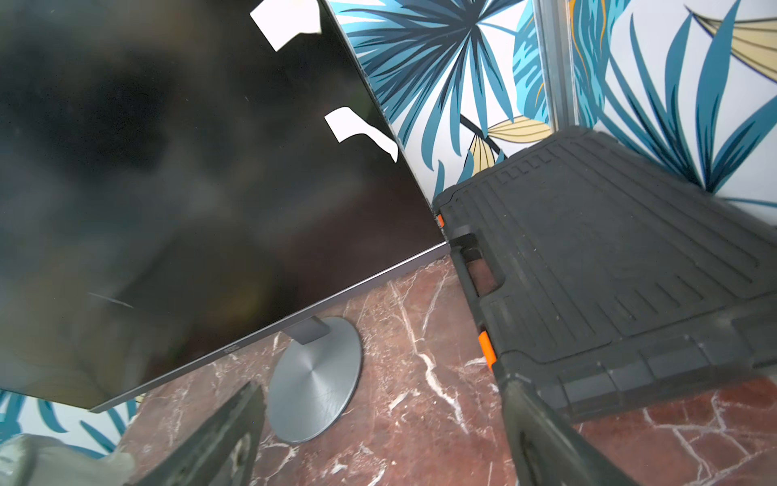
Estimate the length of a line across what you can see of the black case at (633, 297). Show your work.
Actual size ≈ 36.8 cm
Opposite edges: (572, 128), (670, 398)
Apparent size = sqrt((670 - 572)^2 + (398 - 128)^2) = 287 px
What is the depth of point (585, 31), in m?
0.389
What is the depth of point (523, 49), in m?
0.465
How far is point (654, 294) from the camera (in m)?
0.253
